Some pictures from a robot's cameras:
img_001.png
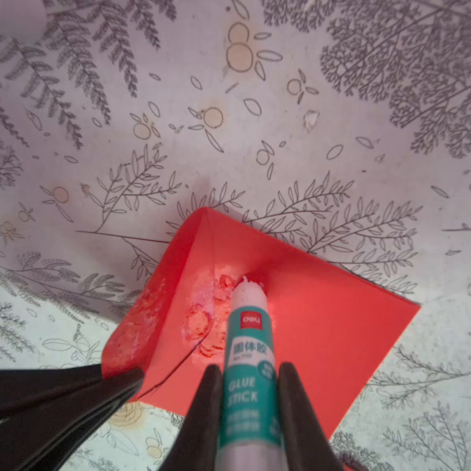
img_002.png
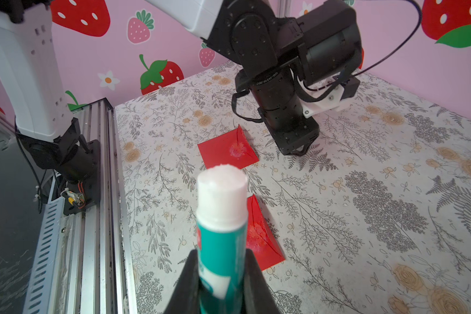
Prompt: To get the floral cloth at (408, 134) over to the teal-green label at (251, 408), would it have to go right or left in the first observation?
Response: left

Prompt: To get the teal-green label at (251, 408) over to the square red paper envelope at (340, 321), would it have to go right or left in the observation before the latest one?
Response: right

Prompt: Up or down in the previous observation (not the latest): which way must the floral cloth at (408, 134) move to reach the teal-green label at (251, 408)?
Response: down

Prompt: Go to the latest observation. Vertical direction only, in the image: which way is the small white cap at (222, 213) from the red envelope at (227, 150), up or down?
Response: down

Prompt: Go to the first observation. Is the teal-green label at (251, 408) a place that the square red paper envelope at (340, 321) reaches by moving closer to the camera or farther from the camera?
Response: closer

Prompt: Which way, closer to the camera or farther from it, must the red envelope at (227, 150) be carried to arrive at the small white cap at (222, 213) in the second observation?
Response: closer

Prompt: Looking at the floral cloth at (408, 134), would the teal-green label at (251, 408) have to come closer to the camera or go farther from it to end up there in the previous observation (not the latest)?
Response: farther

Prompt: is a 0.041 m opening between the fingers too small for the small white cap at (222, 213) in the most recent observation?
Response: no

